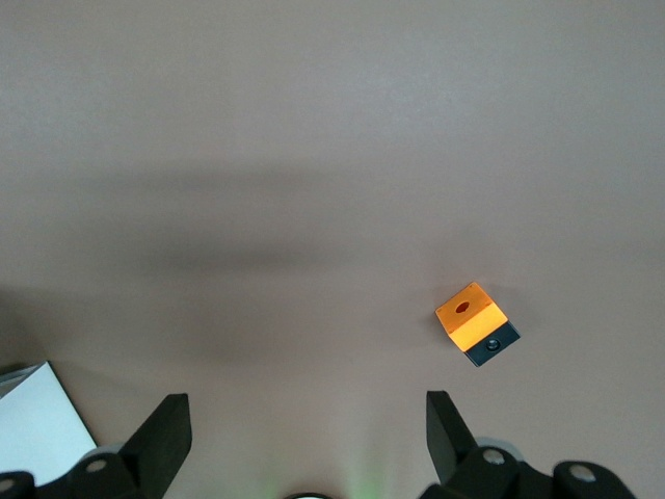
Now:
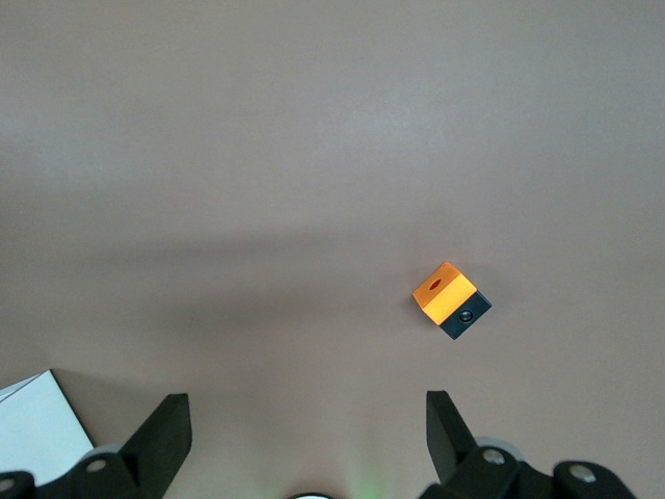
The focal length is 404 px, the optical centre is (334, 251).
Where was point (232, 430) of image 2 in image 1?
[236, 431]
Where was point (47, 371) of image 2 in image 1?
[45, 363]
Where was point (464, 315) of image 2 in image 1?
[491, 344]
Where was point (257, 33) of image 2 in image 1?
[294, 17]
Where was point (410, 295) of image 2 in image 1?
[433, 313]
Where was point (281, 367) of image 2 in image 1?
[291, 374]
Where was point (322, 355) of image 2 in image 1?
[335, 365]
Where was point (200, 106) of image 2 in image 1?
[223, 95]
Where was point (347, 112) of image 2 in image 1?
[387, 116]
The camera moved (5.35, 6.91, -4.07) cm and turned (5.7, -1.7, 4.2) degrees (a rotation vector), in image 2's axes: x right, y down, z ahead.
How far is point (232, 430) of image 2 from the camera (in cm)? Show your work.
Same point in image 1: (236, 431)
Lens distortion: small
Without the rotation = (236, 431) rotated by (-5.7, 1.7, -4.2) degrees = (259, 487)
Parallax in y = 487 - 430 = 57 px
Pixels from centre = 487 - 251 = 236 px
Depth = (focal length × move down - pixels from centre × move ahead) / parallax = (404 × 6.91 - 236 × (-4.07)) / 57 = (2791.64 - (-960.52)) / 57 = 3752.16 / 57 = 65.8 cm
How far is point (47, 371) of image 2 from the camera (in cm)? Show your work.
Same point in image 1: (45, 363)
Lens distortion: small
Without the rotation = (45, 363) rotated by (-5.7, 1.7, -4.2) degrees = (63, 426)
Parallax in y = 426 - 371 = 55 px
Pixels from centre = 426 - 251 = 175 px
Depth = (focal length × move down - pixels from centre × move ahead) / parallax = (404 × 6.91 - 175 × (-4.07)) / 55 = (2791.64 - (-712.25)) / 55 = 3503.89 / 55 = 63.7 cm
